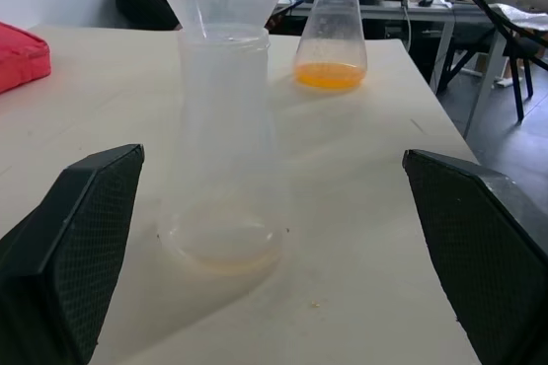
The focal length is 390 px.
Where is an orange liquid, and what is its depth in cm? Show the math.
Location: (331, 75)
Opposite edges: (295, 75), (364, 75)
Size in the image = 364 - 295 = 69 px
Physical size ≈ 9.0 cm
Depth = focal length · physical size / size in the image = 390 · 9.0 / 69 = 50.9 cm
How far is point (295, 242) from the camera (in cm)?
25.5
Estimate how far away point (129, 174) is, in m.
0.091
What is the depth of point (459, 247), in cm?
7.7
